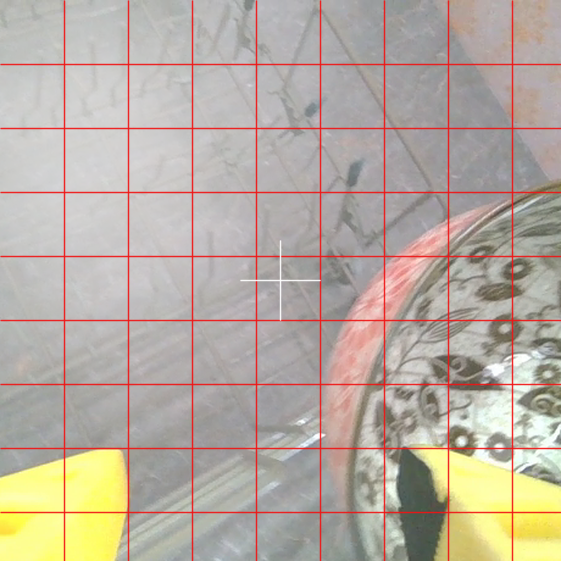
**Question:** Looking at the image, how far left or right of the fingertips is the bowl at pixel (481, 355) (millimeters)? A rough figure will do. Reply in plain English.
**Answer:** It's 76 mm right.

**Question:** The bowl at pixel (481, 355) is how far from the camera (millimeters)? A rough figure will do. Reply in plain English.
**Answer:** The camera is 163 mm from the bowl at pixel (481, 355).

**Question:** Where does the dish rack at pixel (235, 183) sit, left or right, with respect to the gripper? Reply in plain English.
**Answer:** left

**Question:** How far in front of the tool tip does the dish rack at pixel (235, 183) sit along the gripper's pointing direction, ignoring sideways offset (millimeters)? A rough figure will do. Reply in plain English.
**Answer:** 379 mm in the pointing direction.

